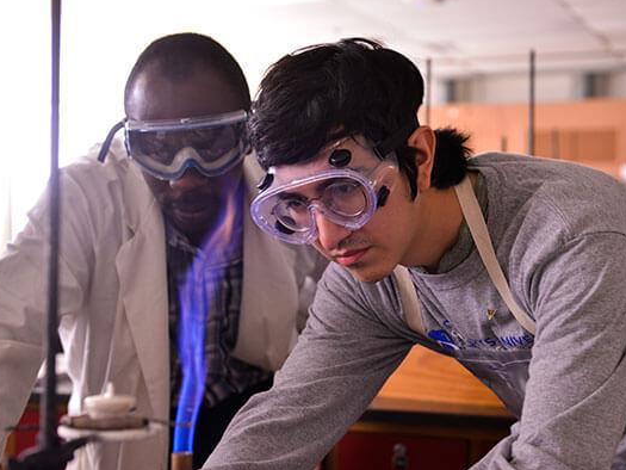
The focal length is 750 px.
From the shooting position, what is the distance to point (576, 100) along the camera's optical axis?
9883 millimetres

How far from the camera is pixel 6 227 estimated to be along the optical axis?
3.48m

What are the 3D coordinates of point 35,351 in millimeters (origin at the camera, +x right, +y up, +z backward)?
(-545, -228, -1474)

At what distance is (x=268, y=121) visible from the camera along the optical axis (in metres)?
1.12

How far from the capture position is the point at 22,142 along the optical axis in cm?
487

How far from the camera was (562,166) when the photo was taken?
1158 mm

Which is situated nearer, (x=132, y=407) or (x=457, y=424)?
(x=132, y=407)

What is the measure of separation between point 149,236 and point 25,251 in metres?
0.28

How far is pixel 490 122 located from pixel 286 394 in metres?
9.26

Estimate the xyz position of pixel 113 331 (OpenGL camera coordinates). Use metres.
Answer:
(-0.44, -0.21, -1.66)

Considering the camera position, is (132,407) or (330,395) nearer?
(132,407)

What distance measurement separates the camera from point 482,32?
24.7 feet

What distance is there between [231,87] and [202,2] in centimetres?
508

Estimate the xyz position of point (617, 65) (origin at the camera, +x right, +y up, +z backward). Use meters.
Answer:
(3.95, 2.21, -9.68)

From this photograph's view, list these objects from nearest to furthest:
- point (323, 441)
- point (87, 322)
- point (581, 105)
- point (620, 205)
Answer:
point (620, 205) < point (323, 441) < point (87, 322) < point (581, 105)

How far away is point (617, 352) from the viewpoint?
0.95 m

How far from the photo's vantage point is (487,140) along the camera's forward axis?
1002cm

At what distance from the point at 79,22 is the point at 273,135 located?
231 inches

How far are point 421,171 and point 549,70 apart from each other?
9.95 m

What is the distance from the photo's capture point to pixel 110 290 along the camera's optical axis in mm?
1675

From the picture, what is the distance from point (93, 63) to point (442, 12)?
324 cm

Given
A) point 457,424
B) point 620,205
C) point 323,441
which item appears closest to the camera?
point 620,205

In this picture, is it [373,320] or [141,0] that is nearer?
[373,320]
